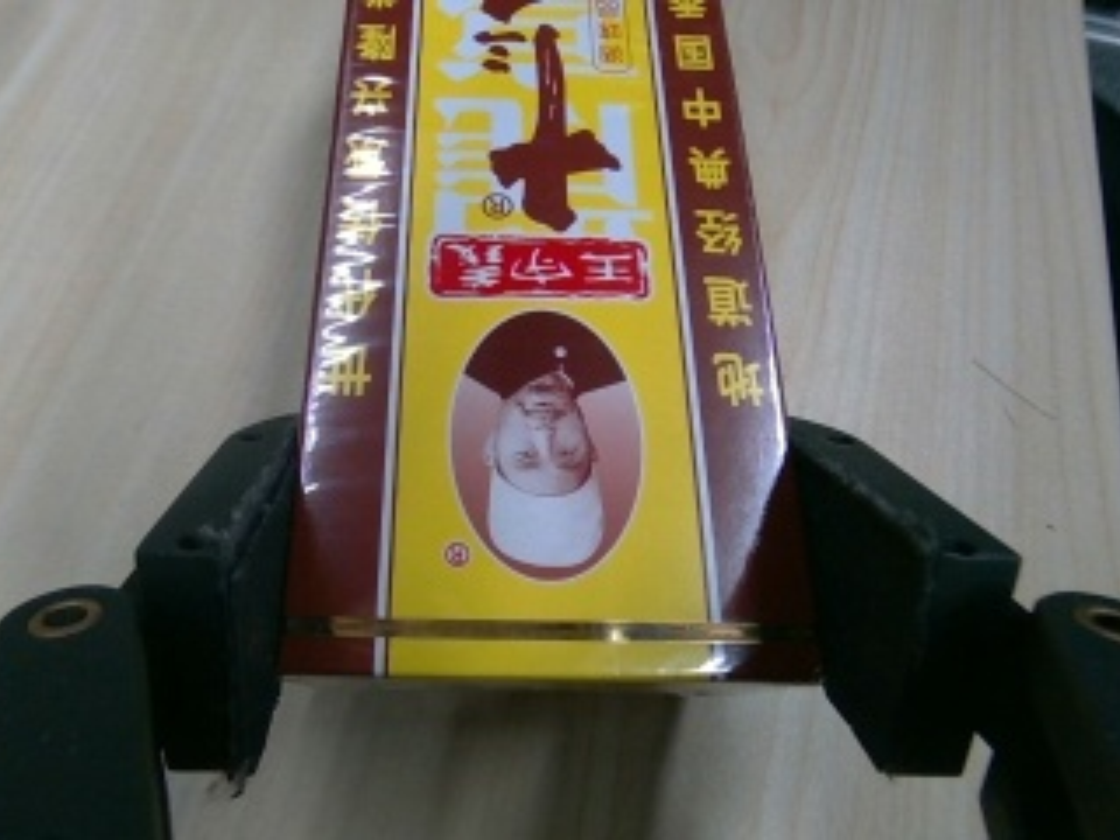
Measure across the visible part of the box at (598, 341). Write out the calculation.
Actual span ~ 5.1 cm
Edges: (313, 341), (771, 341)
Apparent span = 771 - 313 = 458 px
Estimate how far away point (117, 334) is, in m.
0.138
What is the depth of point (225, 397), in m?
0.134
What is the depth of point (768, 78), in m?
0.169
